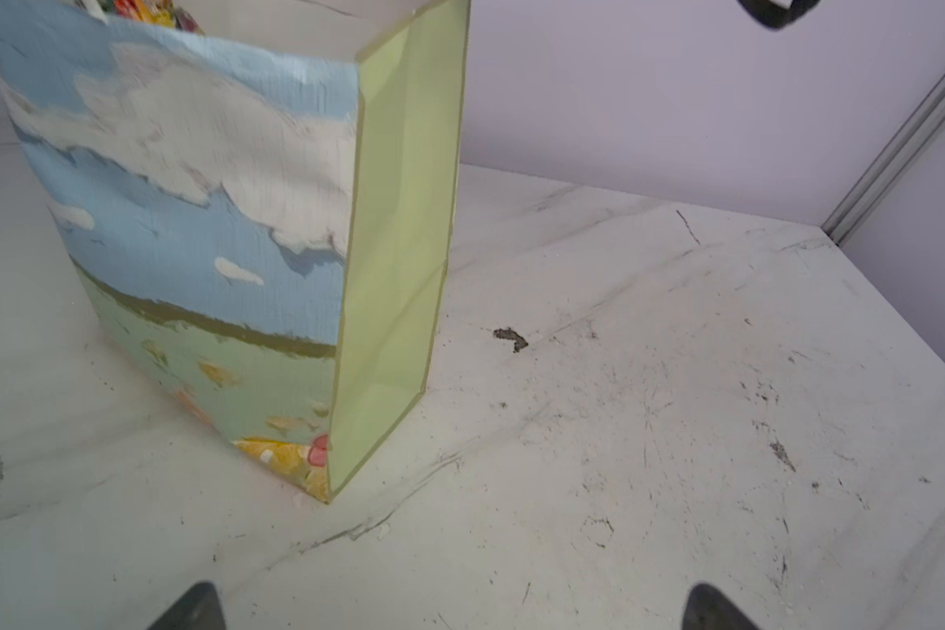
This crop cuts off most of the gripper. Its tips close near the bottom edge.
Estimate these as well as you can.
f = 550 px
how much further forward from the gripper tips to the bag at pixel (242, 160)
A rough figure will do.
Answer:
13cm
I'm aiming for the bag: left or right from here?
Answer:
Left
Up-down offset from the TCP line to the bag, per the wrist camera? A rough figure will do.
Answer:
Up: 4cm
